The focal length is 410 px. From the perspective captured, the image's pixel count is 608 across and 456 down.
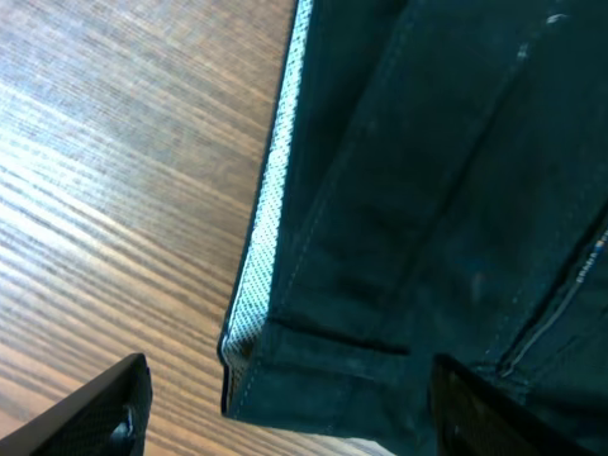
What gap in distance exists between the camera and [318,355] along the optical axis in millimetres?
157

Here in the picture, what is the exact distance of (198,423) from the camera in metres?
0.193

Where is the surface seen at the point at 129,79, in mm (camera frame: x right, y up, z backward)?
(-53, 45, -122)

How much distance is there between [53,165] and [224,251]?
0.064 metres

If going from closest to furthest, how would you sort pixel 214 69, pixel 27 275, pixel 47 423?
pixel 47 423 → pixel 214 69 → pixel 27 275

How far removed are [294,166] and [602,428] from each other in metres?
0.183

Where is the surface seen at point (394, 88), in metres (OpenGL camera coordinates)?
(0.027, 0.042, -0.123)

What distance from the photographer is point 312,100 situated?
0.124 meters

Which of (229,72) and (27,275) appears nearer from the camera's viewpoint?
(229,72)

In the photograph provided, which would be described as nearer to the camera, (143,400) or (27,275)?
(143,400)

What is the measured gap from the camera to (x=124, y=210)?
141 millimetres

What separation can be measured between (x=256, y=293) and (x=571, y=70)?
123 mm

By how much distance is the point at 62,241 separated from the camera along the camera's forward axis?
14.5cm

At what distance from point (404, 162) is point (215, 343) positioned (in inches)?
4.13

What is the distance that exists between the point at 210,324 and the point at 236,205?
54mm

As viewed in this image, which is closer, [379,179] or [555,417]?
[379,179]

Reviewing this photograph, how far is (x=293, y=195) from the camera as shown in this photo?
0.445 ft

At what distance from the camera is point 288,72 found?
123 millimetres

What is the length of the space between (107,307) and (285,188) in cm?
8.8

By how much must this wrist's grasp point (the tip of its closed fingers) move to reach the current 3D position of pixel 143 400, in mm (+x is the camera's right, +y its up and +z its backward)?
(-33, -5, 4)

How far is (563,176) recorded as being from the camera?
0.139 m

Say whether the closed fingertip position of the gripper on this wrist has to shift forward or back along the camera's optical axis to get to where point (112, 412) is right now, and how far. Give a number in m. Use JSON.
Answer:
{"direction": "back", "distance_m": 0.020}

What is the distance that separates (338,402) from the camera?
167 mm

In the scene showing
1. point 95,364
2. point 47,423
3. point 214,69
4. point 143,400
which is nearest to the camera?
point 47,423

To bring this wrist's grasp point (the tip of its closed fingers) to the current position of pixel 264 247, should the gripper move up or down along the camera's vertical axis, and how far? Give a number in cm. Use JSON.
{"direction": "up", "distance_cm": 2.7}

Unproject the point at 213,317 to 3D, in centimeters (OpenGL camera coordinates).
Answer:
(-3.7, -3.6, -16.4)

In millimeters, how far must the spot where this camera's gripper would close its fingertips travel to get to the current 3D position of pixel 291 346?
60
